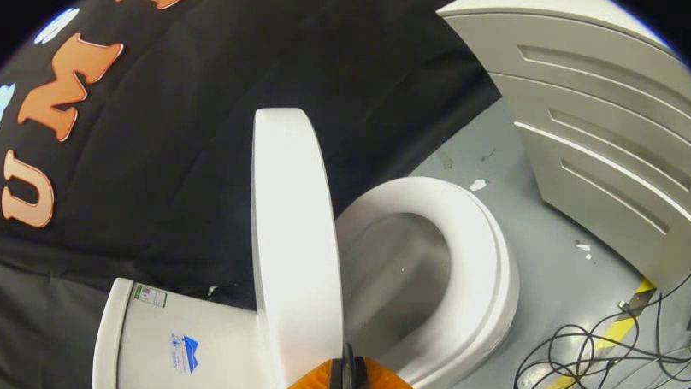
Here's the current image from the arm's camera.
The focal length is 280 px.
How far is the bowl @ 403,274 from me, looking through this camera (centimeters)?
48.4 centimeters
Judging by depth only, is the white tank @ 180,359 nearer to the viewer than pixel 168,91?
Yes
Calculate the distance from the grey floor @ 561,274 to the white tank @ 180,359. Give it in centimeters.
81.0 centimeters
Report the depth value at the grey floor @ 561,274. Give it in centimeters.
48.7 centimeters
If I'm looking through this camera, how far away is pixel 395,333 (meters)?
0.480 meters
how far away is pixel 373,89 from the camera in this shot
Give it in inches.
33.7 inches
